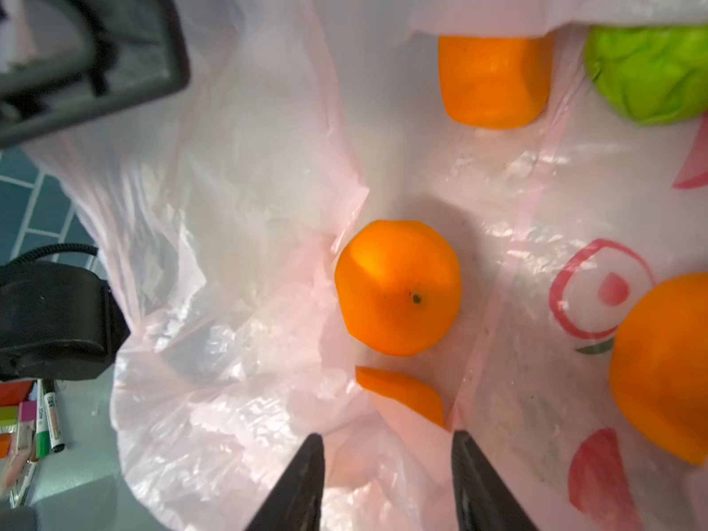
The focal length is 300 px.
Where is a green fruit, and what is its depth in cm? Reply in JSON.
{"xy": [662, 73], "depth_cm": 12.5}
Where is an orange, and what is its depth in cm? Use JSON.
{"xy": [398, 283], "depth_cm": 15.4}
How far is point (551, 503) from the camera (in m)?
0.162
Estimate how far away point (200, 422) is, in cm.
13.9
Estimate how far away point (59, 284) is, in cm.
23.4
